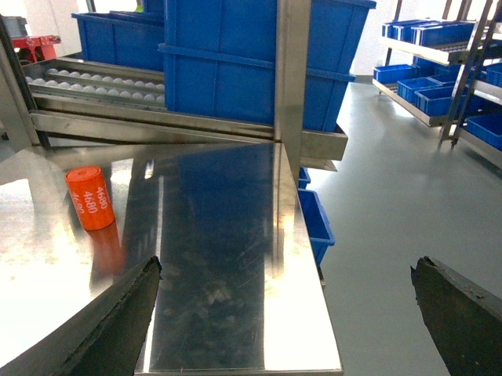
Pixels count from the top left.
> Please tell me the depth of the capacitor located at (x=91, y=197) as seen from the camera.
43.6cm
